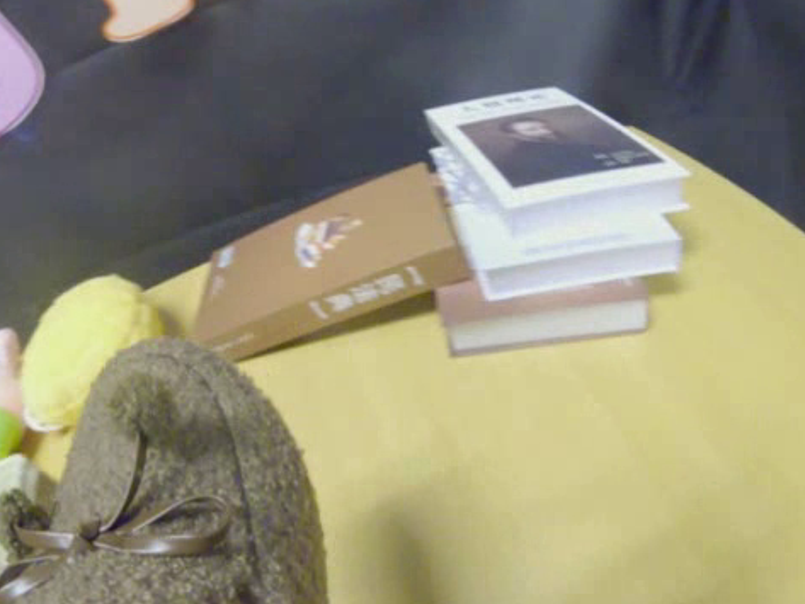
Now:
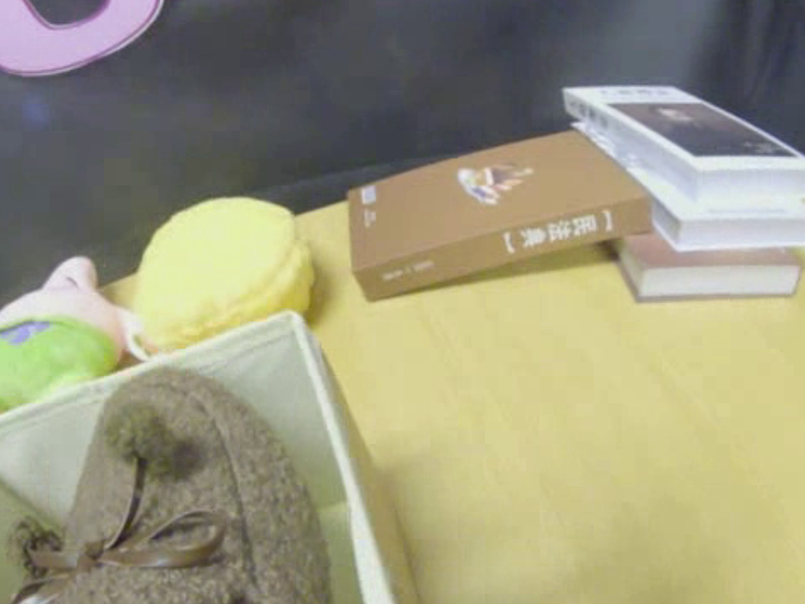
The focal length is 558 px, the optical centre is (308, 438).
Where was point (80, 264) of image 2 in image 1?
[3, 336]
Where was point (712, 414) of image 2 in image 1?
[493, 480]
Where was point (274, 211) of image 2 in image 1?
[127, 292]
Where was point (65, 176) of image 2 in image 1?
out of view
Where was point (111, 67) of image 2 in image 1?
[15, 141]
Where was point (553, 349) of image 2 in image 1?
[350, 415]
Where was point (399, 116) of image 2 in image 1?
[282, 157]
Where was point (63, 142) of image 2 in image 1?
out of view
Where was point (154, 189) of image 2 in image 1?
[67, 255]
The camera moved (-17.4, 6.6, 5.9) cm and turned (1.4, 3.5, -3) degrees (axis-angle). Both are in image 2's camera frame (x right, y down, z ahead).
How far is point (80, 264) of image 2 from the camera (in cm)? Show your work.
Match in image 1: (3, 336)
Lens distortion: too large to triangulate
Estimated depth ≈ 57.1 cm
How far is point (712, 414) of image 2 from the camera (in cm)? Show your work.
Match in image 1: (493, 480)
Lens distortion: too large to triangulate
Estimated depth ≈ 30.8 cm
